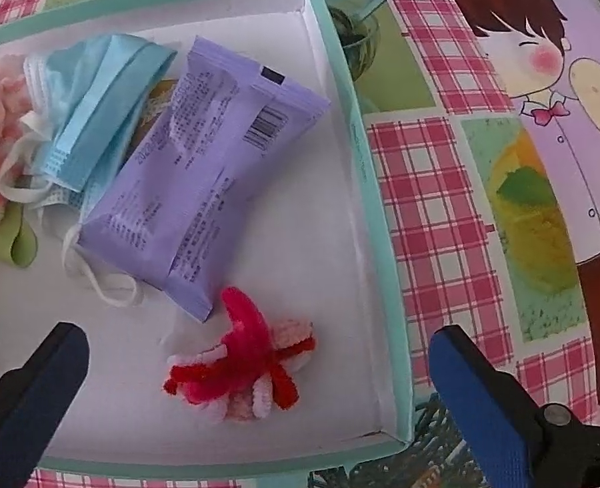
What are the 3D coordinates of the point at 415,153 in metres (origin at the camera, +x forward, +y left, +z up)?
(0.186, -0.055, 0.042)

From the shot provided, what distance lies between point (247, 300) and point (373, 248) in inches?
2.07

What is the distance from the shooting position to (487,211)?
17.7 centimetres

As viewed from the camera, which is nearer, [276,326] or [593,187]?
[276,326]

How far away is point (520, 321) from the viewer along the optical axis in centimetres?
16.1

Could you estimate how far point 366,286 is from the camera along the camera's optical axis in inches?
6.44

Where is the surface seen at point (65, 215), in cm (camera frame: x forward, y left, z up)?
(16.4, 10.6, 1.1)

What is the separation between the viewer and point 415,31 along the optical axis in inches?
8.33

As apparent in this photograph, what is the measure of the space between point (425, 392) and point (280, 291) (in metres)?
0.07

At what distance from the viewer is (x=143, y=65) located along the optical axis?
5.89 inches

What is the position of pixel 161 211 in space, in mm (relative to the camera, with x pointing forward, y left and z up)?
(144, 50, 11)

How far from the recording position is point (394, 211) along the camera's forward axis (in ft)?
0.58

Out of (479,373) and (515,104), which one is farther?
(515,104)

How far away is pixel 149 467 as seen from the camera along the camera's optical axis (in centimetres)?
12.3

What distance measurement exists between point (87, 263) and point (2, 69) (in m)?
0.13

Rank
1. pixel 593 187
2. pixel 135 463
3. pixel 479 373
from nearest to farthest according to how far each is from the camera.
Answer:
pixel 479 373
pixel 135 463
pixel 593 187

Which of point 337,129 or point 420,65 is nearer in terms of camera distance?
point 337,129

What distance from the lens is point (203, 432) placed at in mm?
145

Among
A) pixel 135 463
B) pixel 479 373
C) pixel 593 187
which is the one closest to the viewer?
pixel 479 373

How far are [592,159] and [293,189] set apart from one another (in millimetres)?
168

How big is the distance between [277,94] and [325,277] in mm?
75

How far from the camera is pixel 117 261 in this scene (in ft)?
0.49

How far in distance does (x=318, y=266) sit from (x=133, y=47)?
12.2cm
